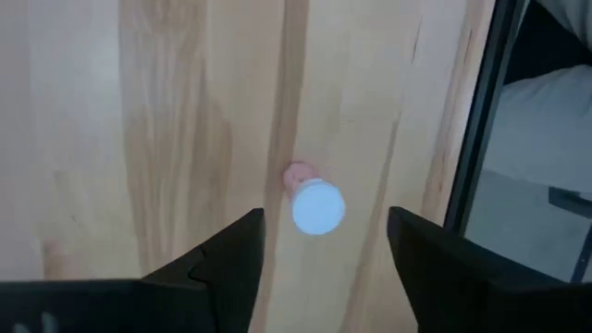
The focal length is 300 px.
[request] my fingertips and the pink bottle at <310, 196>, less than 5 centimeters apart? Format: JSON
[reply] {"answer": true}
